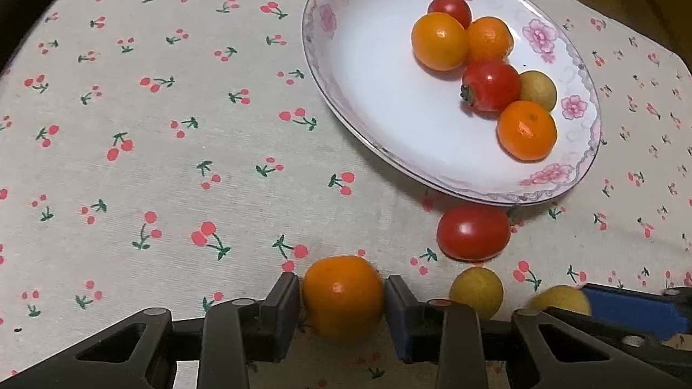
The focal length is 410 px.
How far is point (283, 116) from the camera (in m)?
0.207
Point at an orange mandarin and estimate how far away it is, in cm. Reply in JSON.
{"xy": [342, 296], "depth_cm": 14.0}
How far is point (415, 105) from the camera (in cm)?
22.0
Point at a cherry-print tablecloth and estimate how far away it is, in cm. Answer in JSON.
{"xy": [129, 129], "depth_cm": 18.7}
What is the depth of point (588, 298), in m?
0.160
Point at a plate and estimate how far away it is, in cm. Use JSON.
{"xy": [373, 96], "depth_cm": 21.5}
